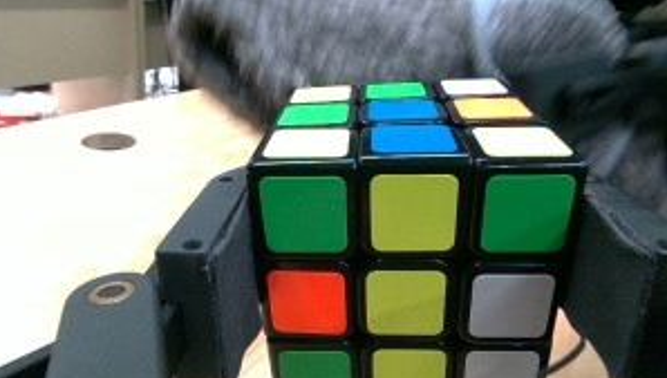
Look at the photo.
| the spot at (124, 99) distance from viewpoint (m) | 1.894 |
| camera range to the spot at (439, 278) (m) | 0.087 |
| the spot at (14, 269) observed depth (m) | 0.292 |
| viewer distance to the spot at (86, 300) (m) | 0.071 |
| the spot at (350, 280) depth (m) | 0.090 |
| the spot at (130, 95) z distance from camera (m) | 1.881 |
| depth to the spot at (211, 350) (m) | 0.075 |
